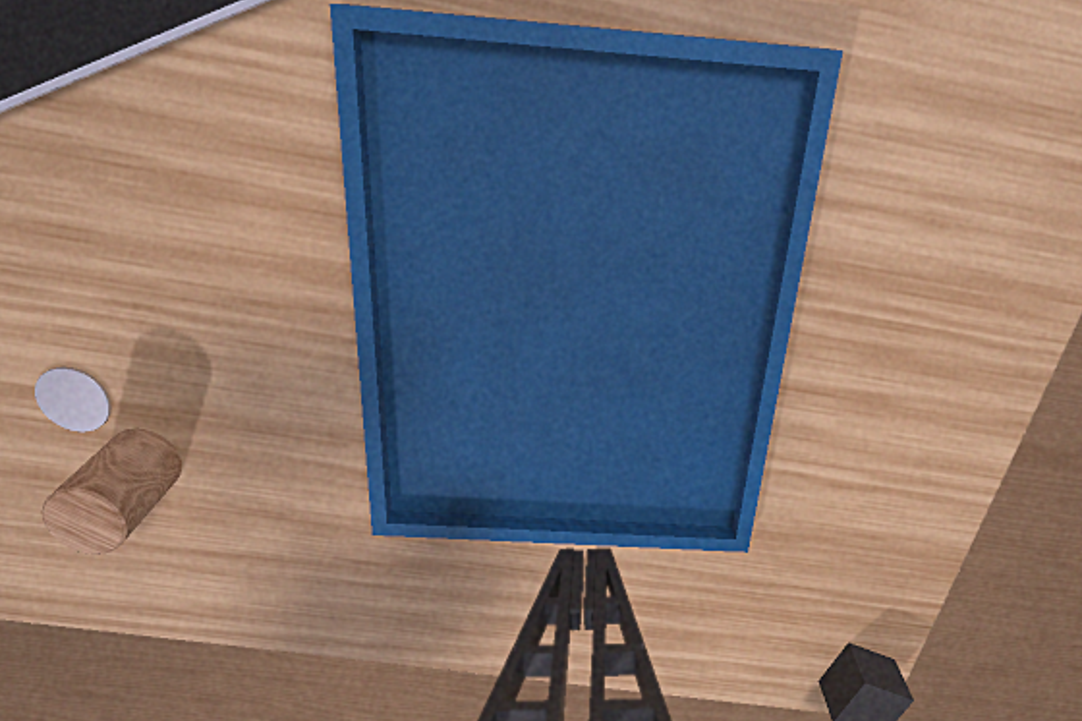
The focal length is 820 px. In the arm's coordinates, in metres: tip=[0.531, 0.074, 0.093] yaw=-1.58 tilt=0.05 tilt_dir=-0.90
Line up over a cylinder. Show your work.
Cylinder: pixel (113, 491)
Spot straight below the gripper: (586, 344)
Offset right in the image ~ -0.160 m
Offset up in the image ~ -0.032 m
Image right, in the arm's axes = (cos(yaw), sin(yaw)) = (cos(-1.58), sin(-1.58)) = (-0.009, -1.000)
Image up, in the arm's axes = (-sin(yaw), cos(yaw)) = (1.000, -0.009)
Move = offset right * image right + offset up * image up = -0.160 * (-0.009, -1.000) + (-0.032) * (1.000, -0.009) = (-0.031, 0.160) m
Goal = tip + move = (0.531, 0.074) + (-0.031, 0.160) = (0.500, 0.234) m
Distance to move = sqrt((-0.031)**2 + 0.160**2) = 0.163 m
Lined up before the move (within 0.02 m)? 0.163 >= 0.02, so no
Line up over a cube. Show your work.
Cube: pixel (864, 691)
Spot straight below the gripper: (586, 344)
Offset right in the image ~ 0.112 m
Offset up in the image ~ -0.153 m
Image right, in the arm's axes = (cos(yaw), sin(yaw)) = (cos(-1.58), sin(-1.58)) = (-0.009, -1.000)
Image up, in the arm's axes = (-sin(yaw), cos(yaw)) = (1.000, -0.009)
Move = offset right * image right + offset up * image up = 0.112 * (-0.009, -1.000) + (-0.153) * (1.000, -0.009) = (-0.154, -0.111) m
Goal = tip + move = (0.531, 0.074) + (-0.154, -0.111) = (0.377, -0.037) m
Distance to move = sqrt((-0.154)**2 + (-0.111)**2) = 0.190 m
Lined up before the move (within 0.02 m)? 0.190 >= 0.02, so no
